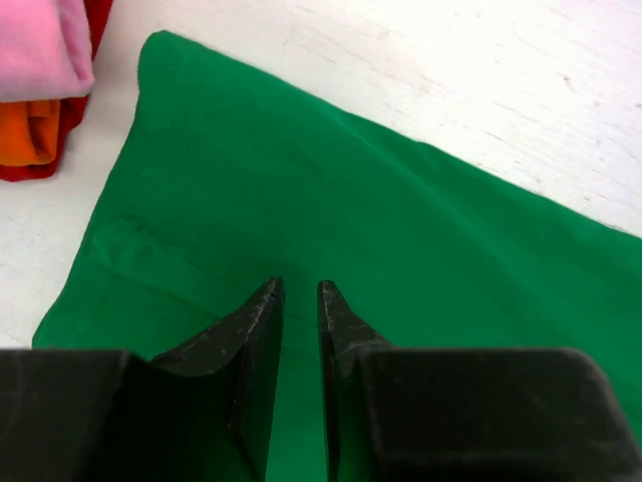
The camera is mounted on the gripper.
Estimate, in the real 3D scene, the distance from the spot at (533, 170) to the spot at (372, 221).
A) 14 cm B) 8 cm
B
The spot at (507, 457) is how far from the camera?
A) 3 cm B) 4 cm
A
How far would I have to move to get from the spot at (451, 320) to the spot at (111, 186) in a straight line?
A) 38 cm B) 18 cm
B
